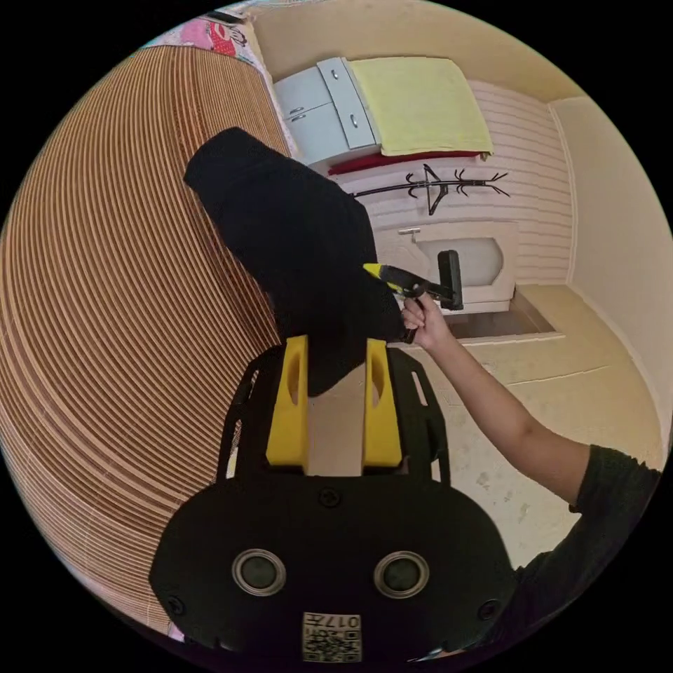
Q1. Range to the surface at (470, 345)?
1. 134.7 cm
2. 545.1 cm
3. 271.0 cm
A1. 1.

